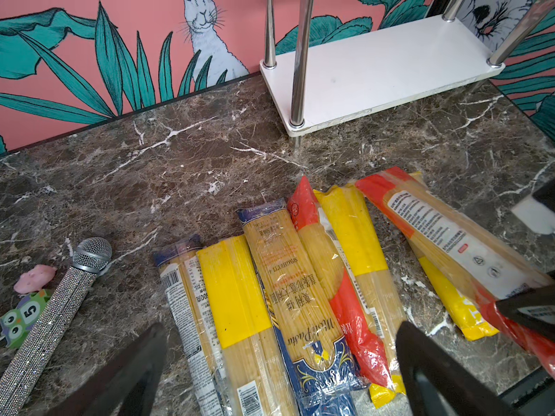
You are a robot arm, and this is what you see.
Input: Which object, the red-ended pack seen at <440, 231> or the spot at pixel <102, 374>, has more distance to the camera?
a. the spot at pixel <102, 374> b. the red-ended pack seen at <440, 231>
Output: b.
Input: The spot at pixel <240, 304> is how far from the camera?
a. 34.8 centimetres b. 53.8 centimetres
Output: a.
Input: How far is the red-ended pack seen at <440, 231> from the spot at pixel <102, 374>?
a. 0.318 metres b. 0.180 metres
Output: a.
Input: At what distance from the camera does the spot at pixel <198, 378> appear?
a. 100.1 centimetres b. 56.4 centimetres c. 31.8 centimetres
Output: c.
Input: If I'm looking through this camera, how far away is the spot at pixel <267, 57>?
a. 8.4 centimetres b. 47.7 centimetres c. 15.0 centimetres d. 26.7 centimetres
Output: b.
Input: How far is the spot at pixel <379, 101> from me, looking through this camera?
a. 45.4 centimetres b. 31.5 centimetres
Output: a.
